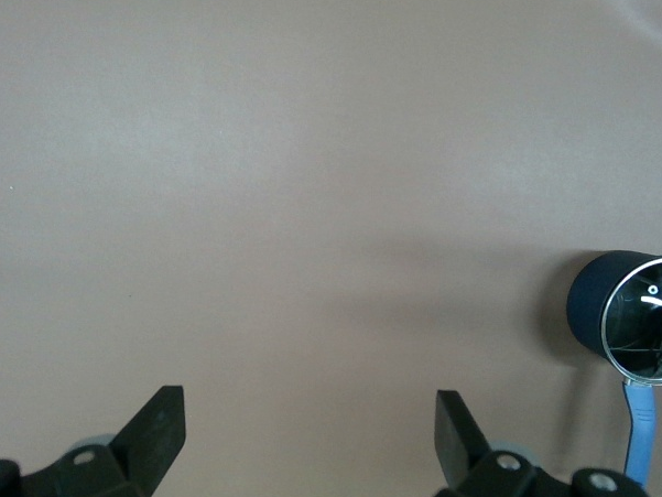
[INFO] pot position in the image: (589, 305)
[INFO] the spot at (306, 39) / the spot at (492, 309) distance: 457 mm.
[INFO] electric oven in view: No.
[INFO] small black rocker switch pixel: No small black rocker switch visible.
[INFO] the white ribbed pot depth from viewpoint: Not in the image.
